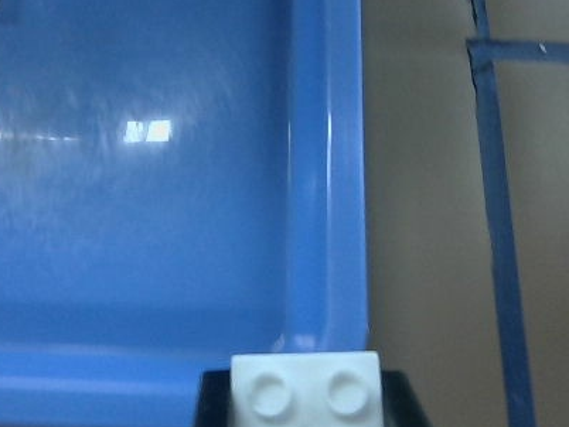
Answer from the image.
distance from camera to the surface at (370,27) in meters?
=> 0.289 m
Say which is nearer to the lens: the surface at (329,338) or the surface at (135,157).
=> the surface at (329,338)
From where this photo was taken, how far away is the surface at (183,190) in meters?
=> 0.262 m
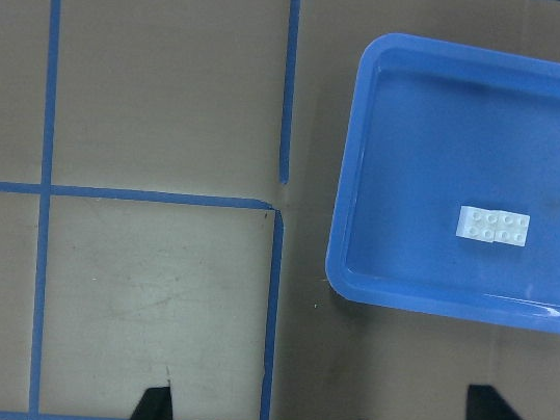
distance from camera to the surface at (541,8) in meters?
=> 0.502 m
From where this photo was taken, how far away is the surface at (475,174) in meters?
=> 0.506 m
